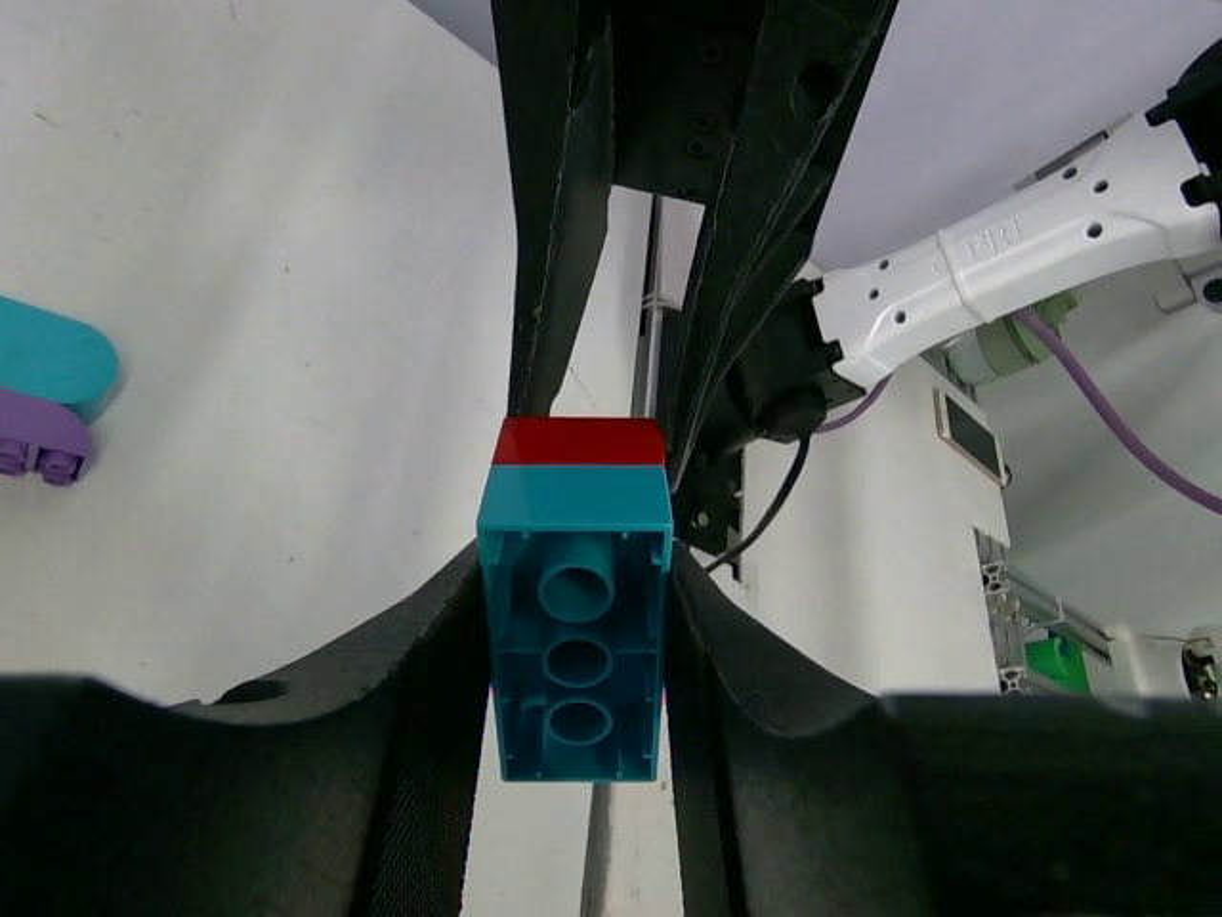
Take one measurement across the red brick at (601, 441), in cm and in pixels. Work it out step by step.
Actual size ≈ 3.0 cm
Edges: (499, 441), (663, 441)
Apparent size = 663 - 499 = 164 px
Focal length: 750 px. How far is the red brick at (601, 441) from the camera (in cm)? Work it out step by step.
Depth = focal length × actual size / apparent size = 750 × 3.0 / 164 = 13.7 cm
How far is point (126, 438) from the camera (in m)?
0.33
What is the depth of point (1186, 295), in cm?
68.9
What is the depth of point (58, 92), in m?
0.36
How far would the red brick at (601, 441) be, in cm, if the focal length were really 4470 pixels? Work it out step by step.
Depth = focal length × actual size / apparent size = 4470 × 3.0 / 164 = 81.8 cm
